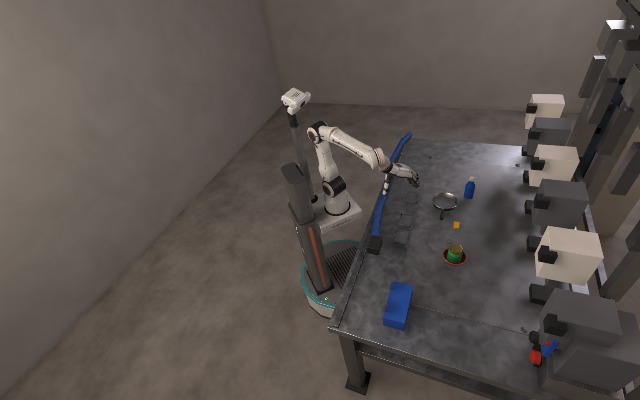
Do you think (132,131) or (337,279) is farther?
(132,131)

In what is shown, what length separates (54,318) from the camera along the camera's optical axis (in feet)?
8.737

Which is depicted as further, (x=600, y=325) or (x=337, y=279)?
(x=337, y=279)

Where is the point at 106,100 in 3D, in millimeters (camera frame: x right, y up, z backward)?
(-1845, 860, -2786)

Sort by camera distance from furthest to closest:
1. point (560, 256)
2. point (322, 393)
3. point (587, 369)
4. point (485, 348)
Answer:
point (322, 393), point (485, 348), point (560, 256), point (587, 369)

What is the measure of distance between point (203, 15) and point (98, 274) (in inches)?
115.03

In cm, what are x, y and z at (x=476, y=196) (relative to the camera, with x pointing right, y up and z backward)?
(98.1, 2.2, -202.1)

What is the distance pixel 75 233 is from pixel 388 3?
4.135 m

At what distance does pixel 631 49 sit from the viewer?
1.393 meters

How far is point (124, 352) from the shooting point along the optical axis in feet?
8.356

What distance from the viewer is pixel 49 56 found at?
2.366 m

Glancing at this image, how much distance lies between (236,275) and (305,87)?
339.0cm

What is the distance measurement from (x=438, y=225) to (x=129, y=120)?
2.851m

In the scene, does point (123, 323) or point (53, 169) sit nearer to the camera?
point (53, 169)

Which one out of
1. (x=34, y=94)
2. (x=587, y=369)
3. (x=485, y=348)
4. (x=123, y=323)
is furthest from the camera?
(x=123, y=323)

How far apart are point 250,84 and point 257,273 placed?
2868mm

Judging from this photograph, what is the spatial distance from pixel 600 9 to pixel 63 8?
4859 millimetres

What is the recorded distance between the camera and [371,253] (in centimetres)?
170.3

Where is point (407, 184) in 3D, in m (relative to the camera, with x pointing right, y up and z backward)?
(0.601, 0.107, -2.216)

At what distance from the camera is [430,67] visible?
4.255 m

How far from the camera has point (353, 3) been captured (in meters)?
4.088

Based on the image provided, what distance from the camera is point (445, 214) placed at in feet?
6.403

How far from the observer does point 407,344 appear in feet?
4.714
